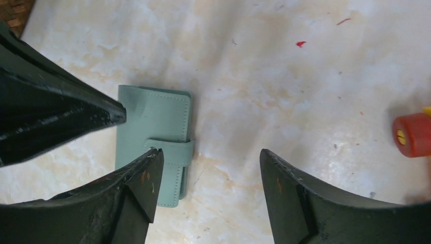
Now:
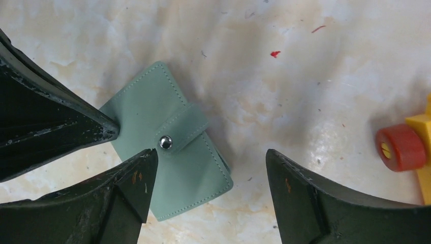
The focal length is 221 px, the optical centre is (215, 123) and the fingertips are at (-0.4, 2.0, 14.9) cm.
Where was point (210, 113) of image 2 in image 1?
[236, 96]
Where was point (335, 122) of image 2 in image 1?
[354, 110]
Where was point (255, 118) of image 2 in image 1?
[278, 103]
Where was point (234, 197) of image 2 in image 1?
[252, 175]
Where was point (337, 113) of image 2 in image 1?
[356, 101]
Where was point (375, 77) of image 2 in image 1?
[397, 69]
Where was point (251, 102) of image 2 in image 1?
[275, 88]
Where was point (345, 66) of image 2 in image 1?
[367, 57]
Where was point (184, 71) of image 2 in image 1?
[215, 57]
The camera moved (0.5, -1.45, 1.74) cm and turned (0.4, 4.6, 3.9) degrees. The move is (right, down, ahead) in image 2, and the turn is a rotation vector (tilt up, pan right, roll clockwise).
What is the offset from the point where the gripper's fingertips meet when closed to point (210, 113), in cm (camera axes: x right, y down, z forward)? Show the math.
In image 1: (236, 96)
Lens distortion: small
Without the rotation = (236, 96) rotated by (-0.4, -4.6, -3.9) degrees = (216, 97)
Disparity in y = 97 - 113 = -16 px
Pixels from centre = 97 - 123 = -26 px
Depth = (focal length * move down - pixels from centre * move ahead) / disparity = (221 * (-1.45) - (-26) * 1.74) / (-16) = (-320.45 - (-45.24)) / (-16) = -275.21 / (-16) = 17.2 cm
Right of the camera = (x - centre x) * depth / focal length = (210 - 215) * 17.2 / 221 = -0.4 cm
Down from the camera = (y - centre y) * depth / focal length = (113 - 123) * 17.2 / 221 = -0.8 cm
From the fingertips = (right, down, depth) - fingertips = (-0.4, -0.8, 17.2) - (-0.4, 2.0, 14.9) = (0.0, -2.8, 2.3) cm
Would the fingertips close on that exact spot? no
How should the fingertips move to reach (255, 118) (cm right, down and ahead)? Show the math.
In image 1: (278, 103)
Lens distortion: small
Without the rotation = (278, 103) rotated by (-0.4, -4.6, -3.9) degrees = (258, 101)
Disparity in y = 101 - 118 = -17 px
Pixels from centre = 101 - 123 = -22 px
Depth = (focal length * move down - pixels from centre * move ahead) / disparity = (221 * (-1.45) - (-22) * 1.74) / (-17) = (-320.45 - (-38.28)) / (-17) = -282.17 / (-17) = 16.6 cm
Right of the camera = (x - centre x) * depth / focal length = (255 - 215) * 16.6 / 221 = 3.0 cm
Down from the camera = (y - centre y) * depth / focal length = (118 - 123) * 16.6 / 221 = -0.4 cm
From the fingertips = (right, down, depth) - fingertips = (3.0, -0.4, 16.6) - (-0.4, 2.0, 14.9) = (3.4, -2.4, 1.7) cm
Would the fingertips close on that exact spot? no
